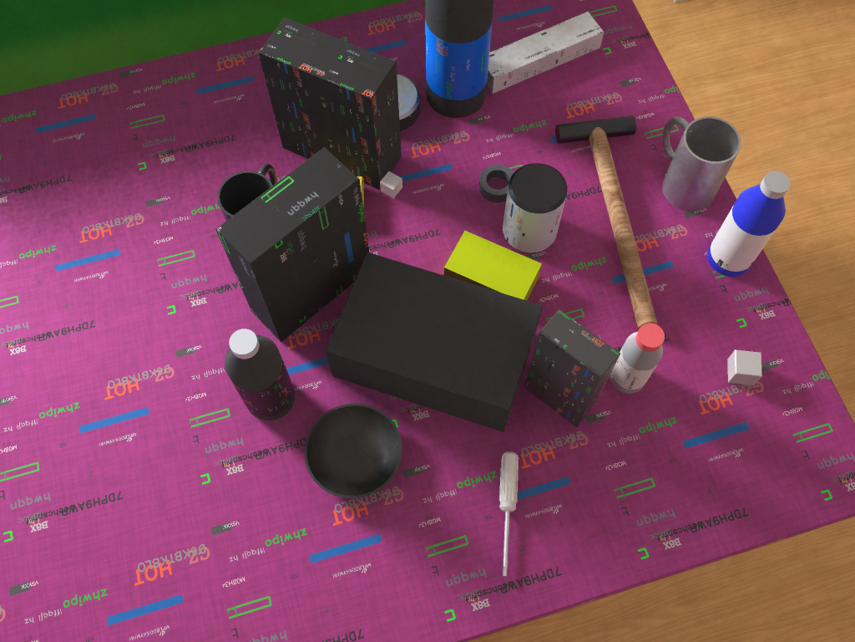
**Question:** Camera distance of the screwdriver @ <508, 496>?
A: 501 millimetres B: 1041 millimetres C: 241 millimetres D: 2161 millimetres
**Answer:** B

**Question:** Depth of the block @ <744, 367> from the viewer?
A: 1093 millimetres B: 556 millimetres
**Answer:** A

**Question:** Give the depth of the bottle @ <638, 359> relative to the camera.
A: 1025 millimetres B: 533 millimetres
**Answer:** A

**Question:** distance from camera to the spot at pixel <538, 226>?
A: 1130 millimetres B: 1925 millimetres
**Answer:** A

**Question:** Find the distance between the spot at pixel <494, 200> and the camera.
A: 733 millimetres B: 1225 millimetres
**Answer:** B

**Question:** Which of these is closer to the viewer: the spot at pixel <624, 392> or the spot at pixel <562, 343>?
A: the spot at pixel <624, 392> B: the spot at pixel <562, 343>
**Answer:** B

**Question:** Find the real distance, not the image one, between the bottle @ <638, 359> and the block @ <744, 367>.
A: 314 millimetres B: 84 millimetres C: 162 millimetres
**Answer:** C

